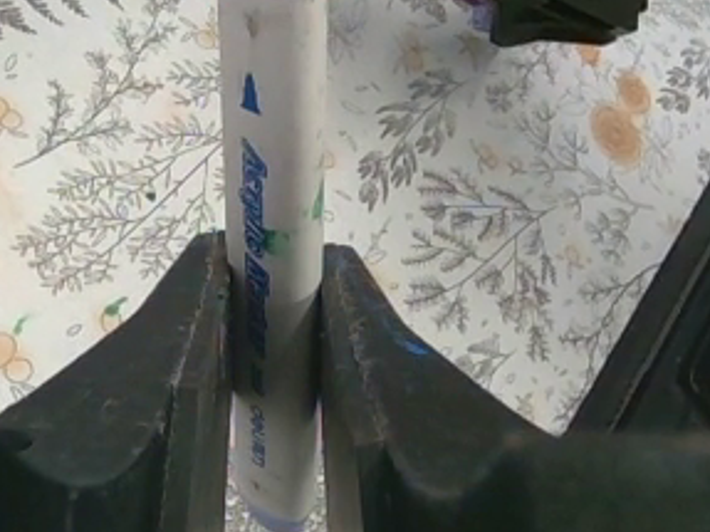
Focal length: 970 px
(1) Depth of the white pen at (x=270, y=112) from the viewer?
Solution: ~10.9 cm
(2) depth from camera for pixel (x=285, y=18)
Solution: ~10.2 cm
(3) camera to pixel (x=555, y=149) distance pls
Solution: ~53.1 cm
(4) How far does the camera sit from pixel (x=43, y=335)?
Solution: ~34.5 cm
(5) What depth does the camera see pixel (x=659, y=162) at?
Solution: ~57.9 cm
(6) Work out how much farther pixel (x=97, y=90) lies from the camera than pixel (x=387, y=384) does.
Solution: ~29.6 cm
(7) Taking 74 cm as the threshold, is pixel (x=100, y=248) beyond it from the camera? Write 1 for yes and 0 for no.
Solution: 0
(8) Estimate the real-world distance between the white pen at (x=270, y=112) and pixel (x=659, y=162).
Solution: ~50.8 cm
